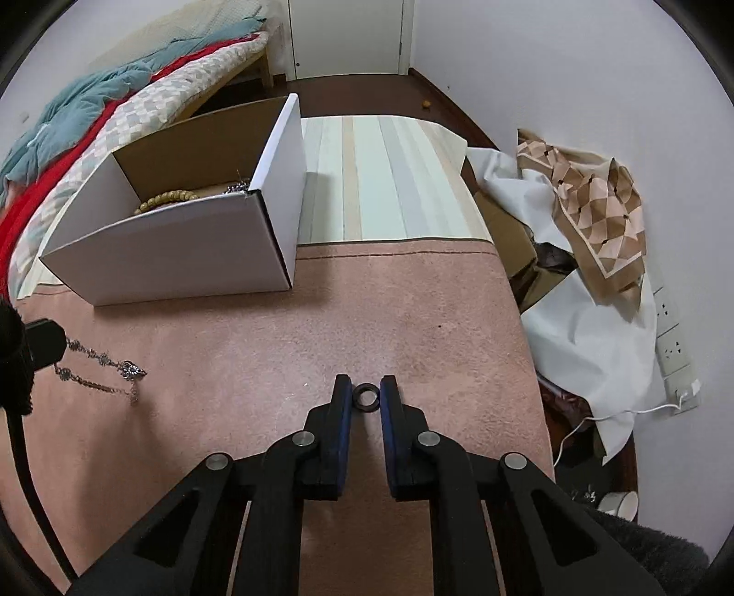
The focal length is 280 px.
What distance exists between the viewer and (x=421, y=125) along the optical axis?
0.256 meters

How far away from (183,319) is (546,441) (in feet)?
0.700

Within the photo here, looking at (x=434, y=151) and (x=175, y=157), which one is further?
(x=434, y=151)

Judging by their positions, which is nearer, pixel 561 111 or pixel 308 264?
pixel 308 264

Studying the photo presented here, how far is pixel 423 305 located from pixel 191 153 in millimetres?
210

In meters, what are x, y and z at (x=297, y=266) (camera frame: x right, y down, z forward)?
(-0.040, -0.026, 0.160)

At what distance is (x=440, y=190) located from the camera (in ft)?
0.645

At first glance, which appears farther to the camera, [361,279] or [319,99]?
[319,99]

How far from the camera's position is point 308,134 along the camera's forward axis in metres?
0.240

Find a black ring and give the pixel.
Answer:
[367,397]

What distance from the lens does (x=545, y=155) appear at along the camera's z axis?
545 mm

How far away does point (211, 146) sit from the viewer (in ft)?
0.549

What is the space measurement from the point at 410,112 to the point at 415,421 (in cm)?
155.1

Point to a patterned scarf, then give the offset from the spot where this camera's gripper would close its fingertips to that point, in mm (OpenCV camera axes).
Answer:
[597, 211], offset (481, -245, 283)

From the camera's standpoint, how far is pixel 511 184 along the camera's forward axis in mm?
534

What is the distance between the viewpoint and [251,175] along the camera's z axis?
19.8 cm

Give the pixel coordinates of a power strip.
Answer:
(672, 335)

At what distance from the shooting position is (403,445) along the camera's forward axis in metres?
0.080

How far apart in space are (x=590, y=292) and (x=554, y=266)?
10.0 cm

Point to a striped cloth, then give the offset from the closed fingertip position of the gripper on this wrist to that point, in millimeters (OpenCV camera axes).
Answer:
[381,184], offset (11, -133, 69)

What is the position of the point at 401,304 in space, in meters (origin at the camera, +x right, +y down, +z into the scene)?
(0.019, -0.004, 0.149)
